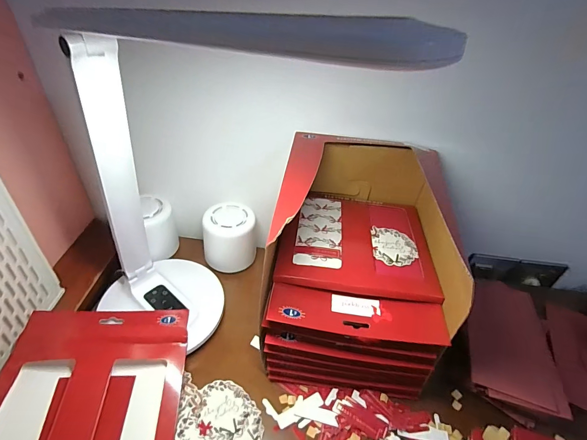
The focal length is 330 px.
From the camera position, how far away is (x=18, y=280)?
1.280 feet

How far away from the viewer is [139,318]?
43.8 centimetres

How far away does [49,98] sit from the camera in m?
0.475

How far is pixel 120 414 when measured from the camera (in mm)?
360

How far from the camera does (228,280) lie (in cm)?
51.6

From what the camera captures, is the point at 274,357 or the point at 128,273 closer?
the point at 274,357

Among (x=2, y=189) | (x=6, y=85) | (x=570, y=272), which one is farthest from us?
(x=570, y=272)

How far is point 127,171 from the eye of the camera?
0.358 metres

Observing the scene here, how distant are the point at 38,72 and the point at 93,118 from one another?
0.252m

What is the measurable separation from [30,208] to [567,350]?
81.0 cm

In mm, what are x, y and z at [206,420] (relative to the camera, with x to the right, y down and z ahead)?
(-97, 224, 370)

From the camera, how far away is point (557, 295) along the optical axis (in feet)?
2.132

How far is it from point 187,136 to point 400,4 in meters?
0.668

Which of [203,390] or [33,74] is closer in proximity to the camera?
[203,390]

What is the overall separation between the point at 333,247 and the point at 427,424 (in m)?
0.242

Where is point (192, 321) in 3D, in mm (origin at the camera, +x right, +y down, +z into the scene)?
(-137, 137, 449)

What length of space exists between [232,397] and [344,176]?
1.101ft

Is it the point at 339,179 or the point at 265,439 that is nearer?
the point at 265,439

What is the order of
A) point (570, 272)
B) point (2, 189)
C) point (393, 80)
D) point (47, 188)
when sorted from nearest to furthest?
point (2, 189), point (47, 188), point (570, 272), point (393, 80)

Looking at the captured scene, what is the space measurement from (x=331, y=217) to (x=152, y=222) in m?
0.271

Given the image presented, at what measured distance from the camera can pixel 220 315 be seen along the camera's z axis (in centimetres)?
46.6

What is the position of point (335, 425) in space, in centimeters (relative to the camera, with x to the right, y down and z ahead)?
(4.9, 24.2, 39.0)

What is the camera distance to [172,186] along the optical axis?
1.810 ft
